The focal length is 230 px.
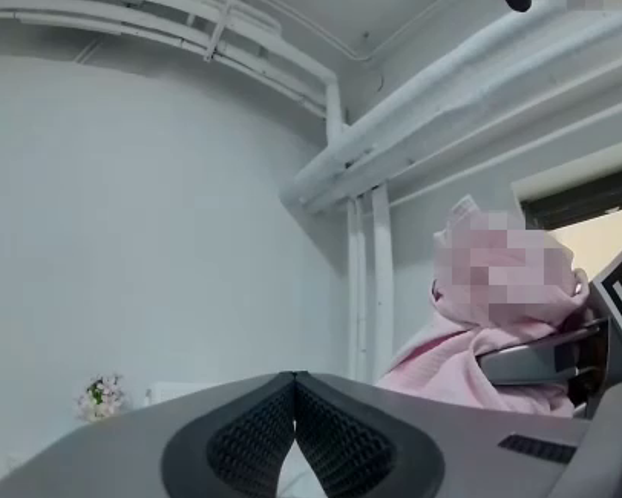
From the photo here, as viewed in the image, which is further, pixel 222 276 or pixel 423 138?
pixel 222 276

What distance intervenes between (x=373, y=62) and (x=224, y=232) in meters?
1.645

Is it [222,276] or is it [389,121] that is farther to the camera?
[222,276]

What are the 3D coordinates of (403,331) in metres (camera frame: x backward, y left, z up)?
(-1.154, -0.498, -0.437)

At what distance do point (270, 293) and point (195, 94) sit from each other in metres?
1.394

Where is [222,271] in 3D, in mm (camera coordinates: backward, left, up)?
(-1141, 456, -118)

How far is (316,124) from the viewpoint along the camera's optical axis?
1.878m

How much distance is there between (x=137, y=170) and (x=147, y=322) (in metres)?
0.770

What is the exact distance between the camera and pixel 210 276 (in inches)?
43.25

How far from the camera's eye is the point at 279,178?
4.936ft

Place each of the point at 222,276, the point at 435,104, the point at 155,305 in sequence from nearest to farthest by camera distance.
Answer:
the point at 435,104
the point at 155,305
the point at 222,276

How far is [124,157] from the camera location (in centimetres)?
95.1

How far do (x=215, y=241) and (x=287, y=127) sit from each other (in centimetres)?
108.1

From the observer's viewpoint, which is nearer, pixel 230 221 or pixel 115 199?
pixel 115 199

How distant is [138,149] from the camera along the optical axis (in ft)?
3.286

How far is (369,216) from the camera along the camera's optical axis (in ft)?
4.268

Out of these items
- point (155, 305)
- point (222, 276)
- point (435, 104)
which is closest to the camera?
point (435, 104)

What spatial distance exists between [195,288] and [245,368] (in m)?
0.489

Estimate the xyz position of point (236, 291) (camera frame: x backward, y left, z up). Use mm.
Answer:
(-1160, 389, -226)

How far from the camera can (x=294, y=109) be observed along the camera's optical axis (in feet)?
5.813

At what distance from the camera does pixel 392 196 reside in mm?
1409

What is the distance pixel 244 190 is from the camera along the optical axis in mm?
1328

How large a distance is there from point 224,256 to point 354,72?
1717 millimetres
